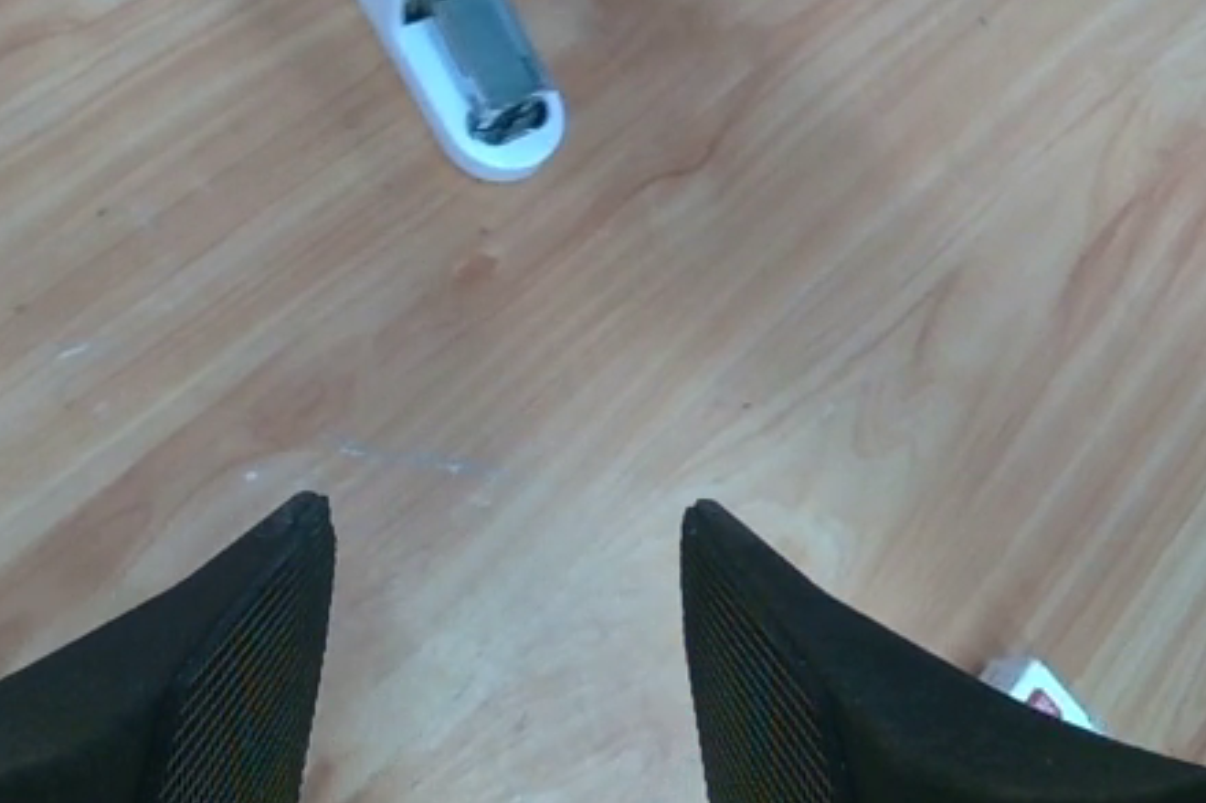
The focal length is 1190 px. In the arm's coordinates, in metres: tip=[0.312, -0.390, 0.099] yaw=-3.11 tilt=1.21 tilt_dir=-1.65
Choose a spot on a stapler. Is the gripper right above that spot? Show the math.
Stapler: at (456, 23)
Going straight down, the gripper lands at: (385, 607)
Error right in the image ~ 0.005 m
Error up in the image ~ 0.118 m
Image right, in the arm's axes = (cos(yaw), sin(yaw)) = (cos(-3.11), sin(-3.11)) = (-1.000, -0.032)
Image up, in the arm's axes = (-sin(yaw), cos(yaw)) = (0.032, -1.000)
Move = error right * image right + error up * image up = 0.005 * (-1.000, -0.032) + 0.118 * (0.032, -1.000) = (-0.001, -0.118) m
Goal = tip + move = (0.312, -0.390) + (-0.001, -0.118) = (0.311, -0.508) m
Length of the move = sqrt((-0.001)**2 + (-0.118)**2) = 0.118 m
Lined up (within 0.02 m)? 0.118 >= 0.02, so no
